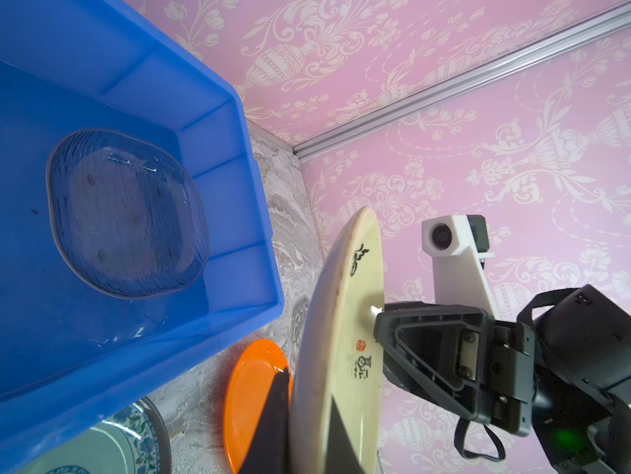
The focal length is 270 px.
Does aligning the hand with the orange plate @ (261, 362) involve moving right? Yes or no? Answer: no
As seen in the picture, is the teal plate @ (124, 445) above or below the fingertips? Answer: below
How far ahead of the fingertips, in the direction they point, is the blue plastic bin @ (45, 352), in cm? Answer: approximately 6.1 cm
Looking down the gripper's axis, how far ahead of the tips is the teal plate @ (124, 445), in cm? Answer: approximately 5.1 cm
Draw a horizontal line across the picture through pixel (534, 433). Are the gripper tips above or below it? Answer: above
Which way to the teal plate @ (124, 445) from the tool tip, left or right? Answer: left
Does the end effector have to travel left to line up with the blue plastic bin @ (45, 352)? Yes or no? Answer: yes
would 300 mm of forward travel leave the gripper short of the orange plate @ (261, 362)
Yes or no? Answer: no
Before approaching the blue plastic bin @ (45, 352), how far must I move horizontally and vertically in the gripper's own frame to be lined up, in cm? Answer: left by 17.0 cm, down by 5.8 cm
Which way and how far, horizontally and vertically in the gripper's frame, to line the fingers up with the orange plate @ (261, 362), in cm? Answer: left by 5.5 cm, down by 22.6 cm
